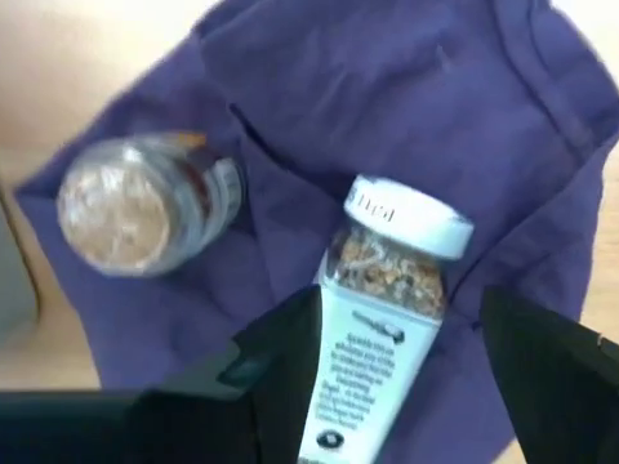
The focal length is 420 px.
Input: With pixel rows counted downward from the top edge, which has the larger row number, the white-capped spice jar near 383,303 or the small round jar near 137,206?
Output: the white-capped spice jar
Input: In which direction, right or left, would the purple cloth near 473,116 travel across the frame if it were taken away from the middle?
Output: right
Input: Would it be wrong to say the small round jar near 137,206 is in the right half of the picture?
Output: yes
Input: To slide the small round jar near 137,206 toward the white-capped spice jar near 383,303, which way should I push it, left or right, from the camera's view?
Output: right
